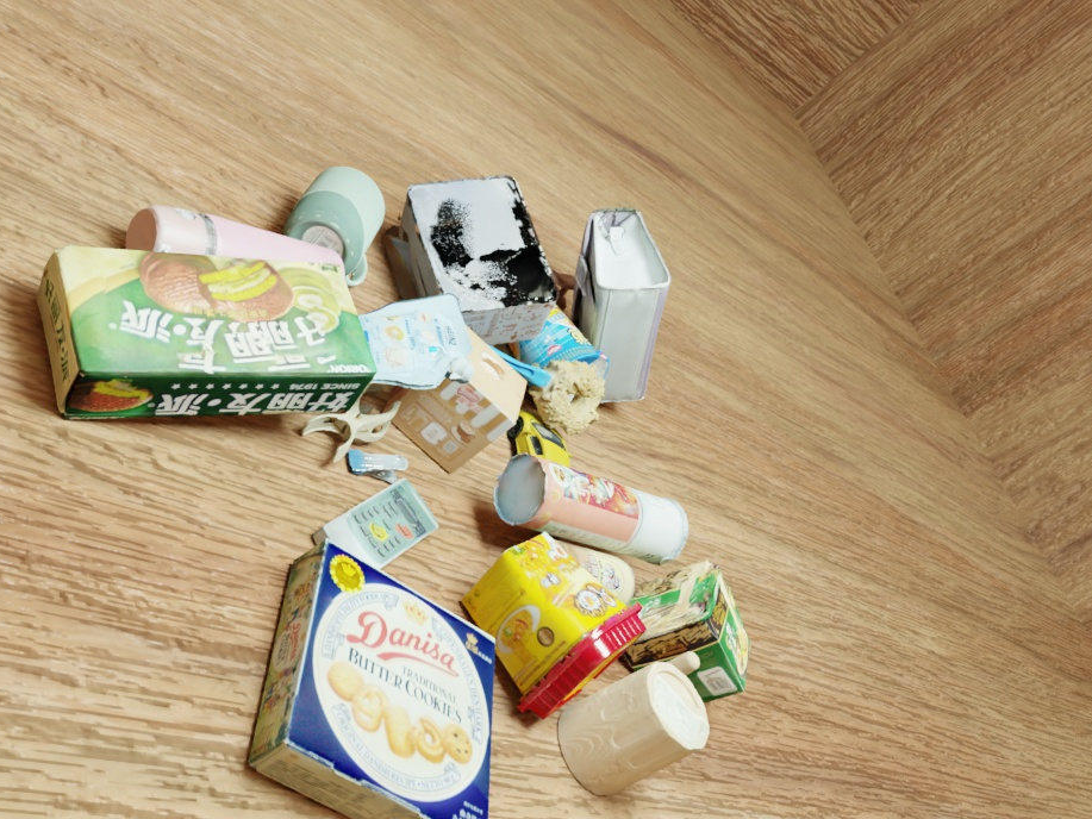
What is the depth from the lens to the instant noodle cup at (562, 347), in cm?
126.5
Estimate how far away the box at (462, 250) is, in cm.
120.8
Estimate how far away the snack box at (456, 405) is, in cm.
105.6
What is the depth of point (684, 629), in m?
1.046
